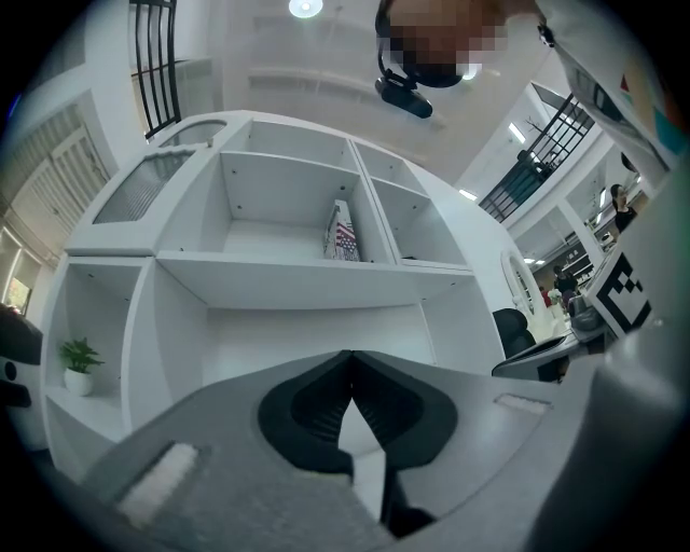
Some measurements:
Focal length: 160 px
* **which farther the spot at x=267, y=302 vs the spot at x=477, y=208:** The spot at x=477, y=208.
* **camera-to-spot at x=292, y=137 distance:** 0.53m.
* **camera depth of the spot at x=437, y=216:** 0.51m.
* **Euclidean the spot at x=232, y=184–the spot at x=210, y=268:** 0.33m.
* **which farther the spot at x=210, y=268 vs the spot at x=390, y=246:** The spot at x=390, y=246.
* **depth reading for the spot at x=232, y=184:** 0.38m.
